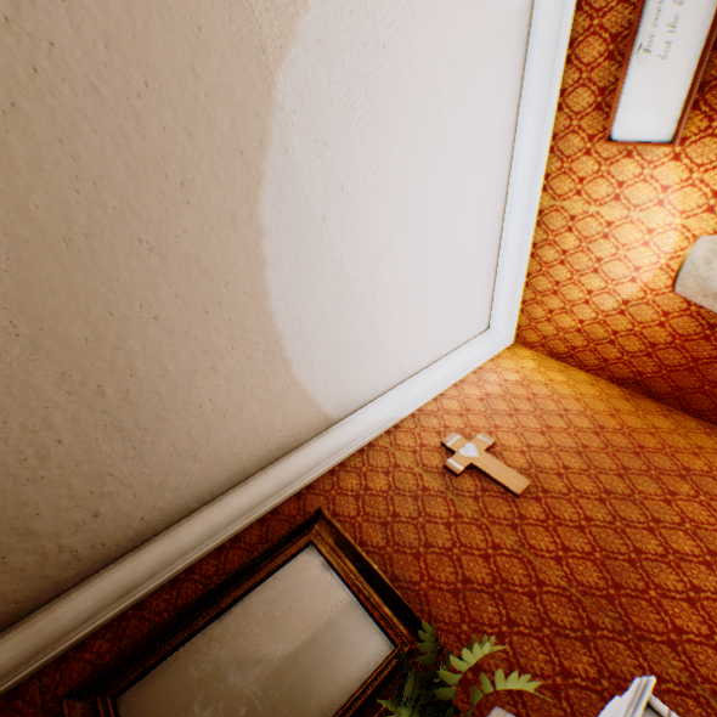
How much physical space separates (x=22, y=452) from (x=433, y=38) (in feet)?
9.43

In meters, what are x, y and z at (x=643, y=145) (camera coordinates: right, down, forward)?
(1.80, -1.34, 2.41)

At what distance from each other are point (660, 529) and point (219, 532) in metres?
2.57

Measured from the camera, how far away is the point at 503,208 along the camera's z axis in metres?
3.23

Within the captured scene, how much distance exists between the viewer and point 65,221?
1.46m

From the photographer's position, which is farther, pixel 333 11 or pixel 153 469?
pixel 153 469

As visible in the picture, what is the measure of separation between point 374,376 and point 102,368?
1787 mm

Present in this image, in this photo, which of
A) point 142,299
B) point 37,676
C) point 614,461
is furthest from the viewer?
point 614,461

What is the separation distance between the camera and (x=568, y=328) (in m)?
3.35

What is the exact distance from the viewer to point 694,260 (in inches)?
81.6

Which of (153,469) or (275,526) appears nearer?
(153,469)

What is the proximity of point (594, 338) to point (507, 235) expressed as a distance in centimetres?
114

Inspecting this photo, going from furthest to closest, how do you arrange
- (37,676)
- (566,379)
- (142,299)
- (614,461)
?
(566,379)
(614,461)
(37,676)
(142,299)

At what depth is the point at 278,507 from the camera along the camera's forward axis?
250cm

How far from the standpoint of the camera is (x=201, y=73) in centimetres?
154

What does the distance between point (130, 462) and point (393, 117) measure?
2323mm

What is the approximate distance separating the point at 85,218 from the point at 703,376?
12.3 feet

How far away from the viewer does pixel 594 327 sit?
3.16 metres

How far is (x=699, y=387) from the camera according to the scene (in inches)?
108

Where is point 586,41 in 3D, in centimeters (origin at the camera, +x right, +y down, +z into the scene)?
(147, -203, 247)

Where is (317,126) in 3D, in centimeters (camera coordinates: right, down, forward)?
(-20, -114, 193)

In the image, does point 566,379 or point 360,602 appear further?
point 566,379

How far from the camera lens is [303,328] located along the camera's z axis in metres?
2.37
